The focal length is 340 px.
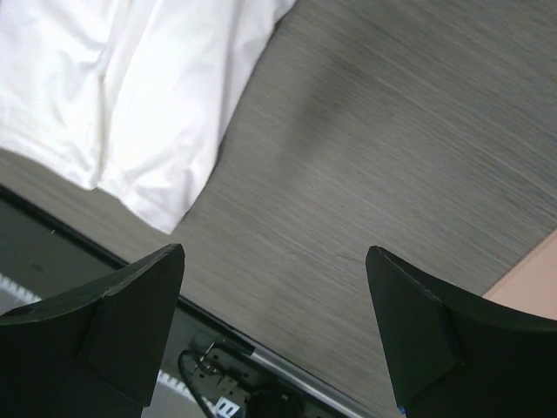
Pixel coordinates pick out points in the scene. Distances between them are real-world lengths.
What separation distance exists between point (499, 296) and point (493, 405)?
0.913 ft

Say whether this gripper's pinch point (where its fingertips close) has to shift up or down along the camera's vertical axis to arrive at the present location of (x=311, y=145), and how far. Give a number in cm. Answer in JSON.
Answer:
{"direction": "up", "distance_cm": 6.9}

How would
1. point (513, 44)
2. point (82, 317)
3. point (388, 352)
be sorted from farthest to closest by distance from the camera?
point (513, 44) > point (388, 352) > point (82, 317)

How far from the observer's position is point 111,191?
1.075ft

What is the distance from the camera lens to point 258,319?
36.4cm

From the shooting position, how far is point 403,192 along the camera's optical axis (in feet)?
0.918

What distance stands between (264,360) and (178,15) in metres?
0.350

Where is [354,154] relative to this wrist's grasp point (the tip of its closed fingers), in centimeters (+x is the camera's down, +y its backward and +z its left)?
(-6.2, -12.6, -6.3)

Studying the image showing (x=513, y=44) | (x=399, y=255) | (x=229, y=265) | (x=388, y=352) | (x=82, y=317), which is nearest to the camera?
(x=82, y=317)

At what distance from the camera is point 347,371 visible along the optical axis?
37.0 cm

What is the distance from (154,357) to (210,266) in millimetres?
235

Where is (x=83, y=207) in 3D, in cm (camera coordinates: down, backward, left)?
(-0.1, -35.0, 20.3)

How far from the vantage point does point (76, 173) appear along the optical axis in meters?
0.311

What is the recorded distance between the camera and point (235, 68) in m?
0.257

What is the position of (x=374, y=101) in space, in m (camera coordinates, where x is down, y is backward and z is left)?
(-0.081, -0.256, -0.071)

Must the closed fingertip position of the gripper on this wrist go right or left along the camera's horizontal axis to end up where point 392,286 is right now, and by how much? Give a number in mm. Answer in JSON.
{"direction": "right", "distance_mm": 41}

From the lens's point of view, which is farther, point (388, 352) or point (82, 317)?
point (388, 352)

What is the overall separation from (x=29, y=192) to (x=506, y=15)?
1.465ft

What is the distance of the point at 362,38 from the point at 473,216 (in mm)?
165

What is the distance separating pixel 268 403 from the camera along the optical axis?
36.5 cm

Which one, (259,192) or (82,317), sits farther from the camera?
(259,192)

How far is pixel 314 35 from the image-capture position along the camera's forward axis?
0.807ft

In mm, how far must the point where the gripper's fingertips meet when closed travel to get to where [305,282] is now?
194

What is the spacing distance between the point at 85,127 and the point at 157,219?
10.1cm

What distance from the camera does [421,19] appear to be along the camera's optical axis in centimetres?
23.0

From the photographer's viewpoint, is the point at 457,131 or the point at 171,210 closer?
the point at 457,131

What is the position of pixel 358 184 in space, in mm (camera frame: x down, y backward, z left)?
(-20, -284, -65)
